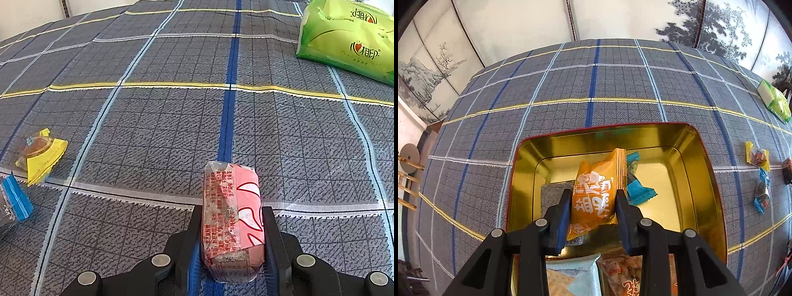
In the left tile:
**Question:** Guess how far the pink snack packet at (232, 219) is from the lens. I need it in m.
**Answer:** ~0.097 m

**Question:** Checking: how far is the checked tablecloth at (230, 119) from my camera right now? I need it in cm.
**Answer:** ~17.9 cm

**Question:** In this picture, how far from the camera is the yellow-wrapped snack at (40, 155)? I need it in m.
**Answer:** ~0.129 m

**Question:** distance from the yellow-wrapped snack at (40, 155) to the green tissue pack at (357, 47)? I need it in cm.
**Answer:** ~28.1 cm

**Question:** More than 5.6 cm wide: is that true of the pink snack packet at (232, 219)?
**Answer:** No

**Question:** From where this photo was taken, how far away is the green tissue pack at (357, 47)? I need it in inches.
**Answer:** ~7.9 in

